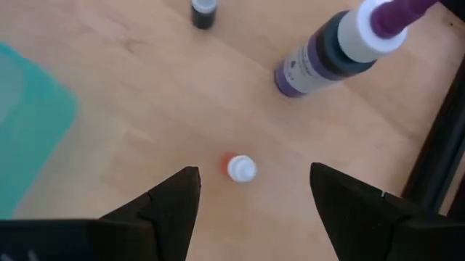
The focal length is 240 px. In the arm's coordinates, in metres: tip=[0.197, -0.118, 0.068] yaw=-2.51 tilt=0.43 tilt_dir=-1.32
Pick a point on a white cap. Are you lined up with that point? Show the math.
White cap: at (240, 168)
Going straight down, the gripper lands at: (232, 161)
Gap right in the picture ≈ 0.004 m
Gap up in the picture ≈ -0.004 m
Picture right, in the arm's axes = (cos(yaw), sin(yaw)) = (cos(-2.51), sin(-2.51)) = (-0.807, -0.590)
Picture up, in the arm's axes = (-sin(yaw), cos(yaw)) = (0.590, -0.807)
Move = gap right × picture right + gap up × picture up = 0.004 × (-0.807, -0.590) + (-0.004) × (0.590, -0.807) = (-0.006, 0.001) m
Target = tip + move = (0.197, -0.118) + (-0.006, 0.001) = (0.191, -0.117) m
Length of the move = √((-0.006)² + 0.001²) = 0.006 m
Lined up (within 0.02 m)? 0.006 < 0.02, so yes
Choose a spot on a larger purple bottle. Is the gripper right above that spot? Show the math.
Larger purple bottle: at (341, 47)
Going straight down, the gripper lands at: (232, 161)
Gap right in the picture ≈ 0.043 m
Gap up in the picture ≈ 0.060 m
Picture right, in the arm's axes = (cos(yaw), sin(yaw)) = (cos(-2.51), sin(-2.51)) = (-0.807, -0.590)
Picture up, in the arm's axes = (-sin(yaw), cos(yaw)) = (0.590, -0.807)
Move = gap right × picture right + gap up × picture up = 0.043 × (-0.807, -0.590) + 0.060 × (0.590, -0.807) = (0.001, -0.074) m
Target = tip + move = (0.197, -0.118) + (0.001, -0.074) = (0.198, -0.192) m
Length of the move = √(0.001² + (-0.074)²) = 0.074 m
Lined up (within 0.02 m)? 0.074 ≥ 0.02, so no
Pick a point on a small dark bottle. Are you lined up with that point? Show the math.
Small dark bottle: at (204, 13)
Going straight down, the gripper lands at: (232, 161)
Gap right in the picture ≈ -0.021 m
Gap up in the picture ≈ 0.106 m
Picture right, in the arm's axes = (cos(yaw), sin(yaw)) = (cos(-2.51), sin(-2.51)) = (-0.807, -0.590)
Picture up, in the arm's axes = (-sin(yaw), cos(yaw)) = (0.590, -0.807)
Move = gap right × picture right + gap up × picture up = -0.021 × (-0.807, -0.590) + 0.106 × (0.590, -0.807) = (0.079, -0.073) m
Target = tip + move = (0.197, -0.118) + (0.079, -0.073) = (0.276, -0.191) m
Length of the move = √(0.079² + (-0.073)²) = 0.108 m
Lined up (within 0.02 m)? 0.108 ≥ 0.02, so no
